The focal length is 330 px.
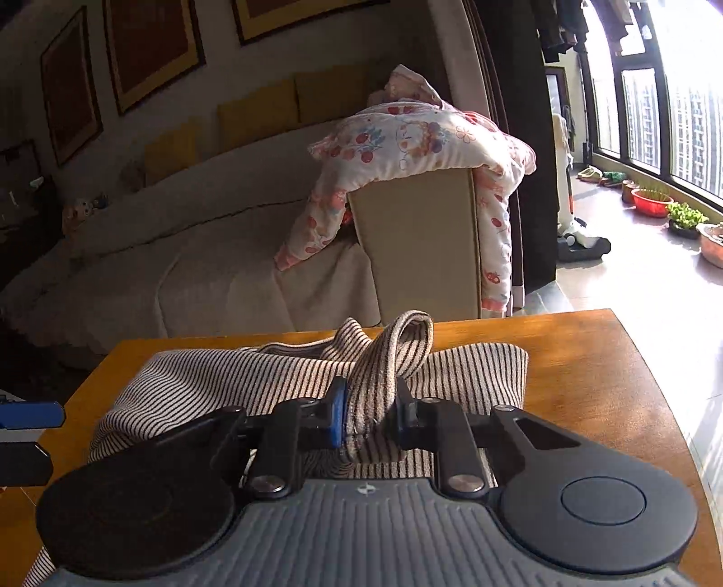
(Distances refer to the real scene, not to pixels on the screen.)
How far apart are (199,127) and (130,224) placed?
649mm

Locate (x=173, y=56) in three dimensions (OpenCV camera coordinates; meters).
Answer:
(-0.996, -1.291, 1.165)

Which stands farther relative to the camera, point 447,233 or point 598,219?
point 598,219

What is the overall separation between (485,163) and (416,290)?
0.967ft

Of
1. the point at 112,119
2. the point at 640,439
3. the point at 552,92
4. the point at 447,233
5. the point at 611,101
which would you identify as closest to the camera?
the point at 640,439

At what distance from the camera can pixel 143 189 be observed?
1429 mm

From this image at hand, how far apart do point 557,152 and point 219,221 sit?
4.420 ft

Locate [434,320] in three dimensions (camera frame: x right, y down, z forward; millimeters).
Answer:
(150, 32, 727)

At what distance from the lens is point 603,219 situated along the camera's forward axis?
170.9cm

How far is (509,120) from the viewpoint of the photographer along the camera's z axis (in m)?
0.844

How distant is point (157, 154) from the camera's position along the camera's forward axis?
140.1 centimetres

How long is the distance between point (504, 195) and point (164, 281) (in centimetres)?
90.2

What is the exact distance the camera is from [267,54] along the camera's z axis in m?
1.155

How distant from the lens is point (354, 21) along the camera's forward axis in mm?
1038

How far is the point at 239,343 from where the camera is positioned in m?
0.320

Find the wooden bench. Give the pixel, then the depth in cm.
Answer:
(587, 361), 20.4 cm

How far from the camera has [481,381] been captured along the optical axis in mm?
150

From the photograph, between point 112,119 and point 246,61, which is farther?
point 112,119
